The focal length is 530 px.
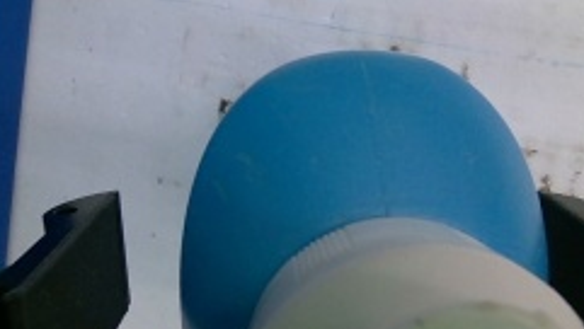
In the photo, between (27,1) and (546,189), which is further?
(546,189)

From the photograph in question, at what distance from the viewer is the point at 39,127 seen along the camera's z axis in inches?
8.92

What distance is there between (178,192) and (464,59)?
0.445 ft

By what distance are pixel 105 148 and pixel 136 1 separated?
63mm

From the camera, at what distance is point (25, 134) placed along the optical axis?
22.7 centimetres

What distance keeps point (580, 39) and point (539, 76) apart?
22mm

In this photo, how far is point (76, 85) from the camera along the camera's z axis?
0.23 m

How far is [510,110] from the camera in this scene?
0.23 m

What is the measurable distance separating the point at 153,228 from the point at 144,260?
1.5 cm

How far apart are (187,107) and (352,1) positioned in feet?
0.27

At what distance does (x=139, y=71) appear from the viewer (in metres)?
0.23

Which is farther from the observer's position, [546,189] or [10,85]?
[546,189]

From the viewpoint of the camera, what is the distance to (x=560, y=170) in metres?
0.24

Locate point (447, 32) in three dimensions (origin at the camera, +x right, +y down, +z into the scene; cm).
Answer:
(6.5, -5.5, 22.8)

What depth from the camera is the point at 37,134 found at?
227mm

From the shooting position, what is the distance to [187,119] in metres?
0.23

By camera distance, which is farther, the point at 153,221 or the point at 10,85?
the point at 153,221

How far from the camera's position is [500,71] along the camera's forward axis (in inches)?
9.08

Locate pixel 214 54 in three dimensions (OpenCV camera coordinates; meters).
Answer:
(-0.033, -0.046, 0.226)

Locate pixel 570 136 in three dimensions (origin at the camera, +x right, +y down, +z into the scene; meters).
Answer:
(0.122, -0.012, 0.235)

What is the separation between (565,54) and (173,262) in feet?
0.64
